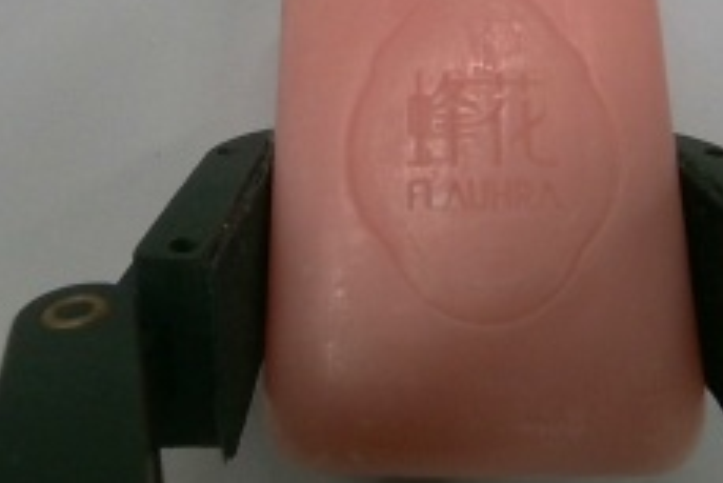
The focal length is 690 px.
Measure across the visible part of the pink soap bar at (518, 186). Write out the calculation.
True size ≈ 4.5 cm
Opposite edges: (276, 186), (677, 186)
Size in the image = 677 - 276 = 401 px
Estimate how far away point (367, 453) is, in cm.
7.0
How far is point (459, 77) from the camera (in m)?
0.075
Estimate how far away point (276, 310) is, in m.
0.076
